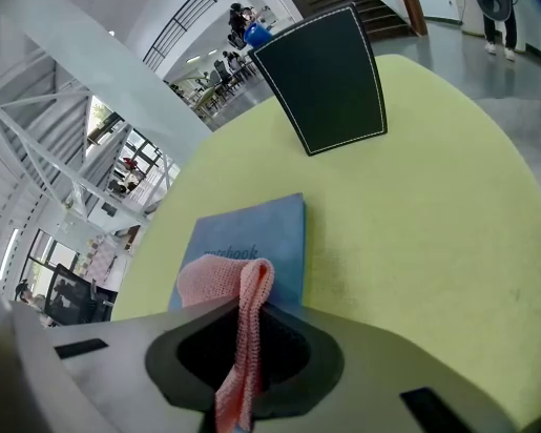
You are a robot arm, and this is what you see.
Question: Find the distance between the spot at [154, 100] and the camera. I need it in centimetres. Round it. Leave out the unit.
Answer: 63

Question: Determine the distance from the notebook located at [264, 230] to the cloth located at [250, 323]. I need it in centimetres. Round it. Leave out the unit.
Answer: 7

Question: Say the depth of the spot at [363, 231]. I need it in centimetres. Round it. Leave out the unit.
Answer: 10

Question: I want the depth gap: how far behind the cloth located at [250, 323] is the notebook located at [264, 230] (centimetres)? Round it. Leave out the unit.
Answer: 5

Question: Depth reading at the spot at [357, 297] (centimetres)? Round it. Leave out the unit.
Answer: 8

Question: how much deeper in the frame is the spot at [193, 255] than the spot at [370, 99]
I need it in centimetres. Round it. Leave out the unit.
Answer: 6

